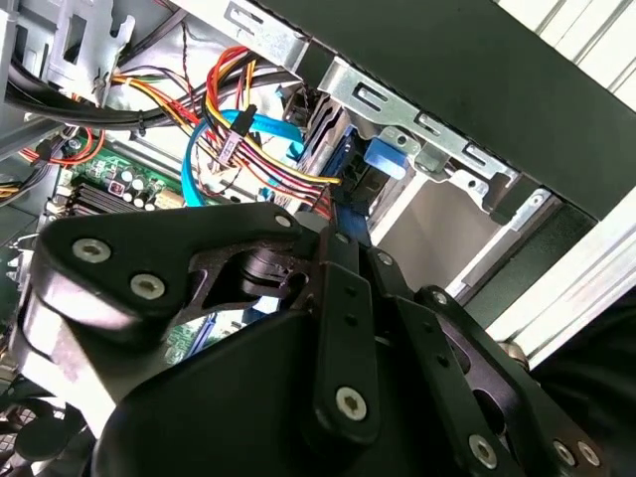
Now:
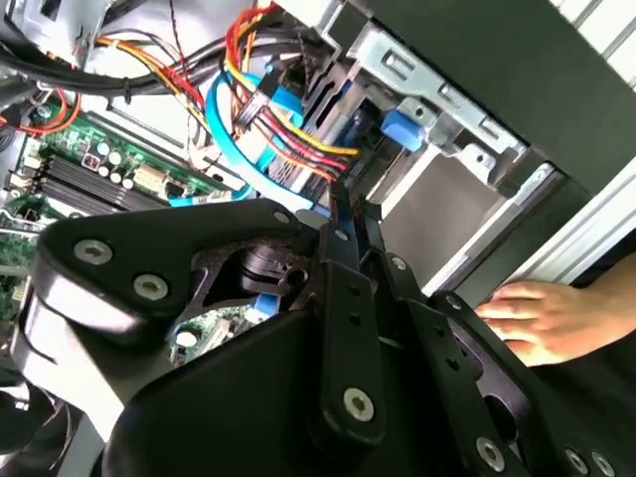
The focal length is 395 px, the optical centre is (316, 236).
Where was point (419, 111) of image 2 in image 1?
[402, 139]
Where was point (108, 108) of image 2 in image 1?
[132, 138]
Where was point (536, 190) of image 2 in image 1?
[533, 215]
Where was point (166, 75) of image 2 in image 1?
[173, 108]
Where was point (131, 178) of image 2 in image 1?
[153, 202]
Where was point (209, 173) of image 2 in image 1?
[226, 195]
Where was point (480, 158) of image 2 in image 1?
[472, 183]
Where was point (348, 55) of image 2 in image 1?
[319, 89]
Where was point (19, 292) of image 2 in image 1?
hidden
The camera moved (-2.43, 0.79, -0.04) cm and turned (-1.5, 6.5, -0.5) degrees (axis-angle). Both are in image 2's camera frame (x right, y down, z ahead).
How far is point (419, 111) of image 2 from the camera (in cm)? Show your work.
Match in image 1: (402, 139)
Lens distortion: small
Without the rotation = (402, 139) rotated by (1.5, -6.5, 0.5) degrees = (357, 130)
Parallax in x = 357 - 419 = -62 px
Pixels from centre = 357 - 316 = 41 px
Depth = (focal length * move right - pixels from centre * move ahead) / parallax = (395 * (-2.43) - 41 * (-0.04)) / (-62) = (-959.85 - (-1.64)) / (-62) = -958.21 / (-62) = 15.5 cm
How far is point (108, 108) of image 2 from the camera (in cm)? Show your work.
Match in image 1: (132, 138)
Lens distortion: small
Without the rotation = (132, 138) rotated by (1.5, -6.5, 0.5) degrees = (74, 118)
Parallax in x = 74 - 108 = -34 px
Pixels from centre = 74 - 316 = -242 px
Depth = (focal length * move right - pixels from centre * move ahead) / parallax = (395 * (-2.43) - (-242) * (-0.04)) / (-34) = (-959.85 - 9.68) / (-34) = -969.53 / (-34) = 28.5 cm
